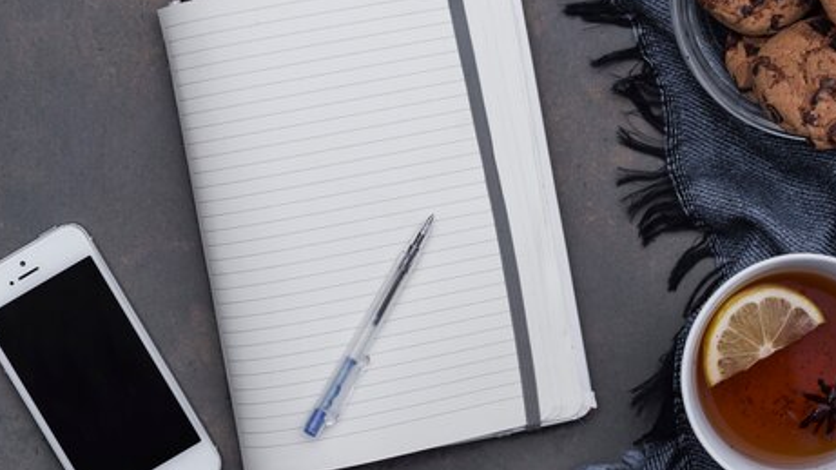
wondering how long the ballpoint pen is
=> 10.6 centimeters
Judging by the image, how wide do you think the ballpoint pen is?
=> 0.7 centimeters
